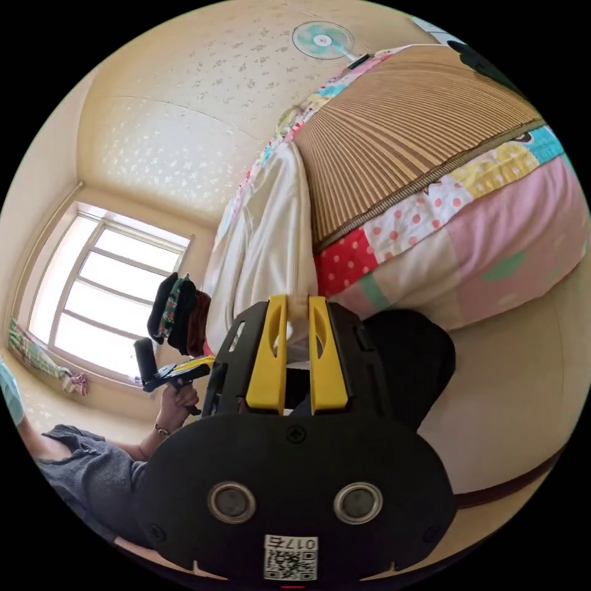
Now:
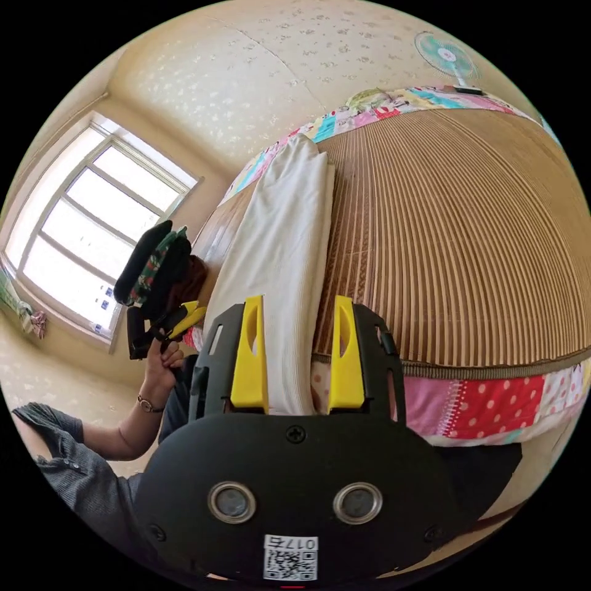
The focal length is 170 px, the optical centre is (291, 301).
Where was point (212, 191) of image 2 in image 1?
[204, 243]
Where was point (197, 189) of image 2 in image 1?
[192, 245]
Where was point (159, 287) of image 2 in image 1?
[179, 320]
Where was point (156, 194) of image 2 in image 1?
[159, 259]
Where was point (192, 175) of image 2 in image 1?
[183, 235]
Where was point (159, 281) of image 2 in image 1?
[178, 315]
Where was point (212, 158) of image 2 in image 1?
[195, 216]
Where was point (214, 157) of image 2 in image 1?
[196, 215]
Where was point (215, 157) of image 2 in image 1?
[197, 215]
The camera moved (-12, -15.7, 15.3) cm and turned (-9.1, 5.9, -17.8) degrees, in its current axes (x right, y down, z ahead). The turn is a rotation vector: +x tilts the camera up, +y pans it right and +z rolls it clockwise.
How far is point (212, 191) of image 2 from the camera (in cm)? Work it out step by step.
Match in image 1: (204, 243)
Lens distortion: too large to triangulate
Depth ≈ 158.4 cm
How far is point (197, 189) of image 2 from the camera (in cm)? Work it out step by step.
Match in image 1: (192, 245)
Lens distortion: too large to triangulate
Depth ≈ 146.9 cm
